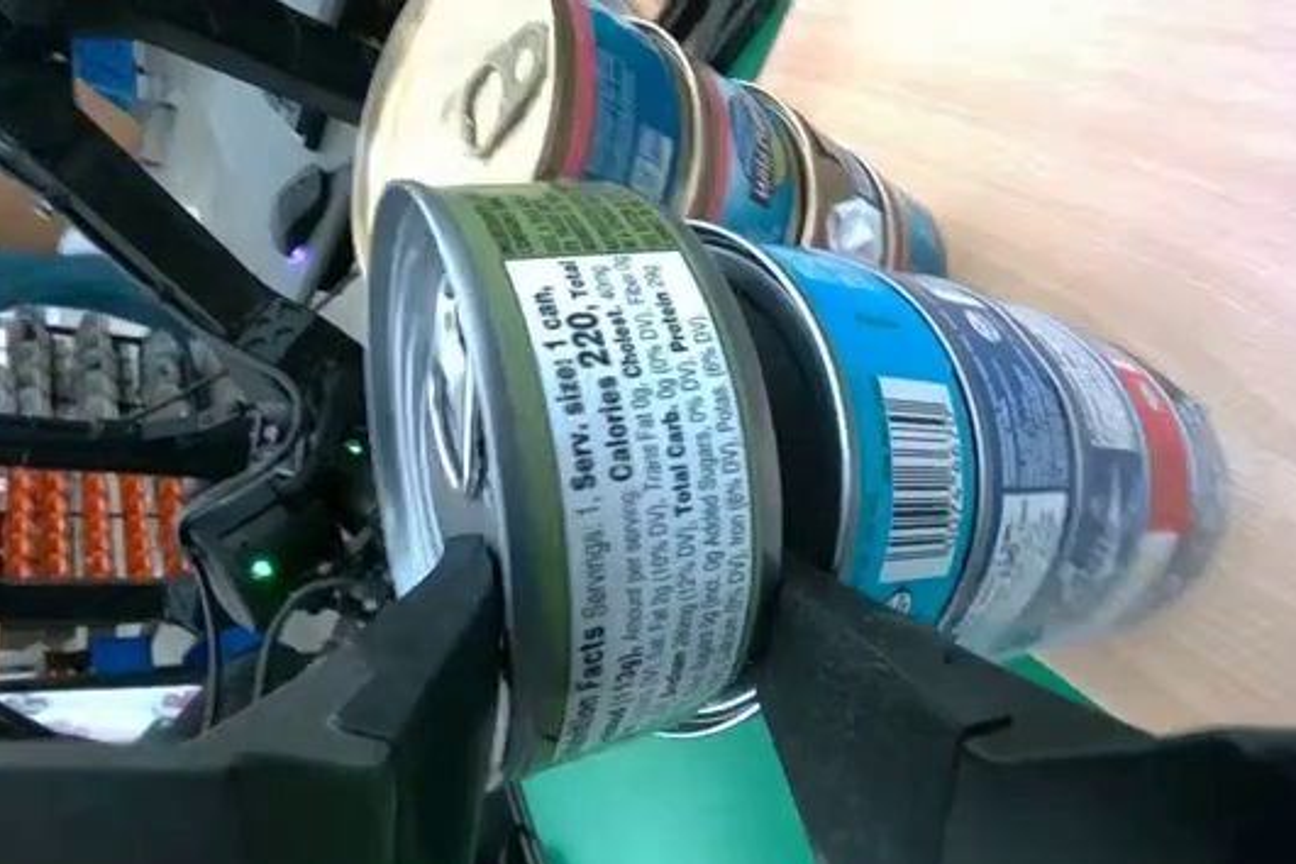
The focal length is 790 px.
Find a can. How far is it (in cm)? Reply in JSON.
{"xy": [572, 428], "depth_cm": 8.5}
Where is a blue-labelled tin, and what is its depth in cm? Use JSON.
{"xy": [1006, 379], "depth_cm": 13.6}
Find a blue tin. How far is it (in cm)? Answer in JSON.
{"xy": [909, 523], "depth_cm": 11.6}
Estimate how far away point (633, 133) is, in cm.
17.7
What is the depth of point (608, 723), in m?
0.096
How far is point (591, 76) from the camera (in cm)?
16.9
